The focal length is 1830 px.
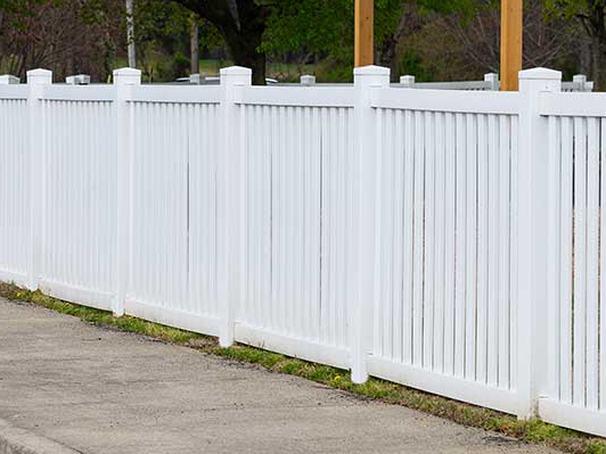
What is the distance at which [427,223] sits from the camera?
883cm

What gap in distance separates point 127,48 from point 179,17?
13.0 m

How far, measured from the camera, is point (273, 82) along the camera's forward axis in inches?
1910

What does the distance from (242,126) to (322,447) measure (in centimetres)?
308

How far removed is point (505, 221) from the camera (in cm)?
825

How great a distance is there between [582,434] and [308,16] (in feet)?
85.3

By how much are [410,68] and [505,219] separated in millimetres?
49389

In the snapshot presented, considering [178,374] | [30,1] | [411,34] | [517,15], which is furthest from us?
[411,34]

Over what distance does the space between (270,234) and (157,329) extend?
1461 mm

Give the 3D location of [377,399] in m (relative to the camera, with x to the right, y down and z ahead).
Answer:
(0.37, 0.86, 9.07)

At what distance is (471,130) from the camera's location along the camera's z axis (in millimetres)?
8488

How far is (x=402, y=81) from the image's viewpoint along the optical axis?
26.4 metres

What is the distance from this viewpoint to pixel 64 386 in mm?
9371

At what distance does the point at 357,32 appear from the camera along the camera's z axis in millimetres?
23677

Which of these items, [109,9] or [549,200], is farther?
[109,9]

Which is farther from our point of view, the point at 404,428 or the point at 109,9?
the point at 109,9

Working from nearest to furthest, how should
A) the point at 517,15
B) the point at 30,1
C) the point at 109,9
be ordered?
1. the point at 517,15
2. the point at 30,1
3. the point at 109,9

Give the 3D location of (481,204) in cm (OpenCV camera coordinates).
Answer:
(82, -10, 841)

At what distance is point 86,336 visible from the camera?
36.9 feet

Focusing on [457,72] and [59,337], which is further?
[457,72]

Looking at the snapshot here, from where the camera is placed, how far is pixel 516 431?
26.5 ft

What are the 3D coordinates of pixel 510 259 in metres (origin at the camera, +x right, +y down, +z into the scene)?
(0.93, 0.15, 8.23)

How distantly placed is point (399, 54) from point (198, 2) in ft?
96.2
